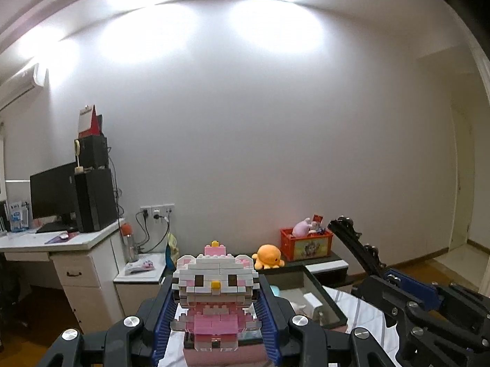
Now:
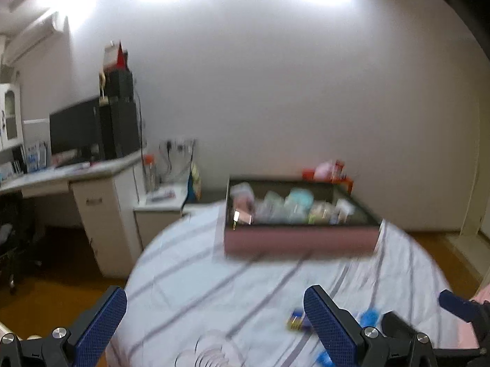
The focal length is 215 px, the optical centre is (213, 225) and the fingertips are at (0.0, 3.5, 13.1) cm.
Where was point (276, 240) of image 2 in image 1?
[234, 356]
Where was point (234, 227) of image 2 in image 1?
[191, 348]
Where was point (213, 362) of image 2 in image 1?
out of view
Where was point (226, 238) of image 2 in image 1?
[185, 355]
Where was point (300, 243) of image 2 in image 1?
[259, 355]
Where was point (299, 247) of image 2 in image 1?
[257, 360]
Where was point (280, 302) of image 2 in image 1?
out of view
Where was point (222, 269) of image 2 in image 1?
out of view
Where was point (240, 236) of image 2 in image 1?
[199, 354]
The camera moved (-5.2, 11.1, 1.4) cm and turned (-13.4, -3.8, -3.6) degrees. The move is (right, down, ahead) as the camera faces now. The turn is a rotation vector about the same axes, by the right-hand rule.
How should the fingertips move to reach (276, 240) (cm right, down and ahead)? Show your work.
Same point in image 1: (234, 356)
Lens distortion: too large to triangulate
Depth by eye ≈ 31.4 cm
Right of the camera ≈ 9.5 cm
Down from the camera ≈ 2.4 cm
From the fingertips = (right, down, depth) - fingertips = (9.5, 2.4, 31.4) - (0.0, 3.5, 13.1) = (9.5, -1.1, 18.3) cm
Between the fingers? no
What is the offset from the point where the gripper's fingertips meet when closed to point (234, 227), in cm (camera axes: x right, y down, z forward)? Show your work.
Same point in image 1: (191, 348)
Lens distortion: too large to triangulate
Depth by eye ≈ 31.0 cm
Right of the camera = (x - centre x) * depth / focal length = (234 - 213) * 31.0 / 215 = 3.0 cm
Down from the camera = (y - centre y) * depth / focal length = (227 - 225) * 31.0 / 215 = 0.3 cm
From the fingertips = (right, down, depth) - fingertips = (3.0, 0.3, 31.0) - (0.0, 3.5, 13.1) = (3.0, -3.2, 17.9) cm
Between the fingers? no
